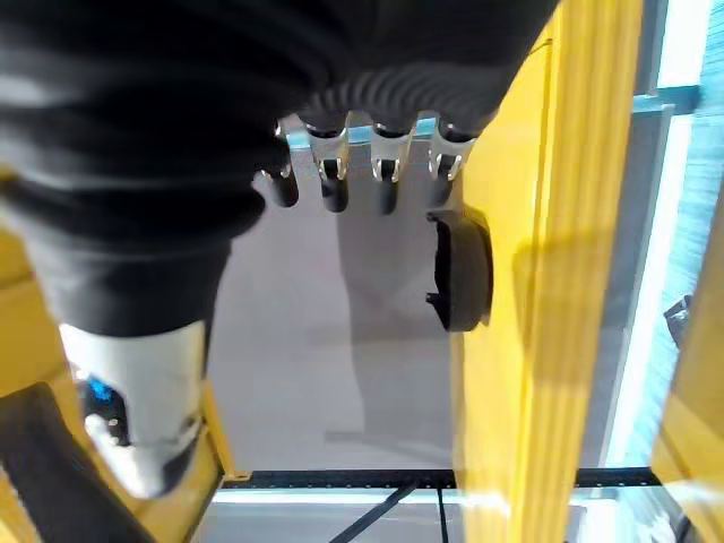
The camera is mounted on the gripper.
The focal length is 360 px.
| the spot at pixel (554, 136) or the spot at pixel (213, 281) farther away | The spot at pixel (554, 136). |
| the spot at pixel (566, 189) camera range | 0.245 m. |
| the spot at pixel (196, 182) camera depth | 0.058 m. |
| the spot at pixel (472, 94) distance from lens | 0.087 m. |
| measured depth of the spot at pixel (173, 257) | 0.062 m. |
